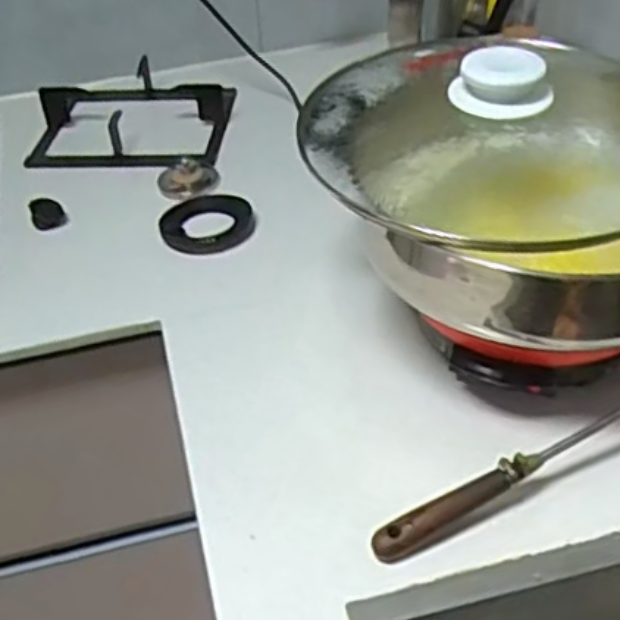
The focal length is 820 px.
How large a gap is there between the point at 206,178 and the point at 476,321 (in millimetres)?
490

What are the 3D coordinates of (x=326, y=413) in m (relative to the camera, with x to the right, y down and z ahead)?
(0.015, 0.095, 0.760)

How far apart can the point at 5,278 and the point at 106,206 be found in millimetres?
159

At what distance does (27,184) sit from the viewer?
3.484 ft

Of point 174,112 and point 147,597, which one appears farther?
point 147,597

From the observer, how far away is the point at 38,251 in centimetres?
95.4

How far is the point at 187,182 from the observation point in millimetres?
1054

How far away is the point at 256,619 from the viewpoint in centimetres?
61.0

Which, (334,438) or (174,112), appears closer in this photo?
(334,438)

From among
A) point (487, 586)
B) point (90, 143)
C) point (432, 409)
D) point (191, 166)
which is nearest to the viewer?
point (487, 586)

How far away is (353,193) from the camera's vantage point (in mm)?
668

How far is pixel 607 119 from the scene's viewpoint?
73.7 cm

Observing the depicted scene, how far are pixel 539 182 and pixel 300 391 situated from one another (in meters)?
0.288

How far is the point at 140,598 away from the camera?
1.442 meters

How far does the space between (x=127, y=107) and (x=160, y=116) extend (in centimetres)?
5.3

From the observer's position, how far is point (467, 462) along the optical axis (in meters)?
0.732

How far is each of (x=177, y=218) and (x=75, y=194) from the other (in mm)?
154

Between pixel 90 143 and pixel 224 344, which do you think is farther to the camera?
pixel 90 143

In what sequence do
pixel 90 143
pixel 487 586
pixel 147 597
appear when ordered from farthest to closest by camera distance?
pixel 147 597
pixel 90 143
pixel 487 586

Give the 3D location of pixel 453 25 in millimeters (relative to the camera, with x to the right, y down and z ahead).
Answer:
(210, -417, 1208)

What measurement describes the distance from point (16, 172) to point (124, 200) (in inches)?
7.36

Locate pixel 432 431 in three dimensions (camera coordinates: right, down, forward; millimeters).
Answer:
(111, 109, 751)

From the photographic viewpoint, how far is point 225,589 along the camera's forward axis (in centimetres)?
62.5
